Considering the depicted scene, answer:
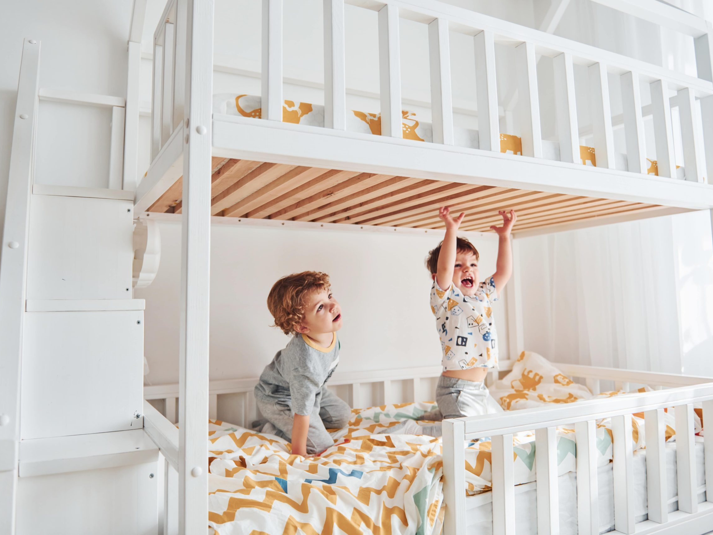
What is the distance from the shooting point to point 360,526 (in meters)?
1.04

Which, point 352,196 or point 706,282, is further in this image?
point 706,282

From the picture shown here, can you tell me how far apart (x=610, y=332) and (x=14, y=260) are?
2.14m

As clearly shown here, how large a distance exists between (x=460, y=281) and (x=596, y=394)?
0.75 meters

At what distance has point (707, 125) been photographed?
64.4 inches

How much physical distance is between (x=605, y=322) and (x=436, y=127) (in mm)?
1528

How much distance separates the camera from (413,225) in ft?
7.40

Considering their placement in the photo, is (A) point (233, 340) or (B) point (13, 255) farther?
(A) point (233, 340)

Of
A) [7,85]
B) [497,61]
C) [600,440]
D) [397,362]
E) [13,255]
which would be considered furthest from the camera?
[497,61]

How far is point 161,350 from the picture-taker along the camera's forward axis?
6.04 ft

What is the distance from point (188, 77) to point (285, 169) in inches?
12.3

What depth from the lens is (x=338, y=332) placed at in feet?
7.21

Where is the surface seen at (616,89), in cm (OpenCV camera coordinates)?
(115, -79, 235)

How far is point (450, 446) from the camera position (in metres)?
1.10

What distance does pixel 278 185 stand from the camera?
4.39ft

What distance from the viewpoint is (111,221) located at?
4.13 ft

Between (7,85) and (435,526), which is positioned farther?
(7,85)

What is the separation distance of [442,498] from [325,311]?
0.64 meters

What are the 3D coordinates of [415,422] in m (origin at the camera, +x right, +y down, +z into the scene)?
(0.19, 0.49, 1.71)

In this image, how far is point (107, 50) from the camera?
1864mm

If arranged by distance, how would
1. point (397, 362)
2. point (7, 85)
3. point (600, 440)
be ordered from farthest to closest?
point (397, 362) → point (7, 85) → point (600, 440)

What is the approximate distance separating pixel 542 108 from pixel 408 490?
7.36 ft

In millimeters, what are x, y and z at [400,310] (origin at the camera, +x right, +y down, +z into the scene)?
(194, 186, 2328)
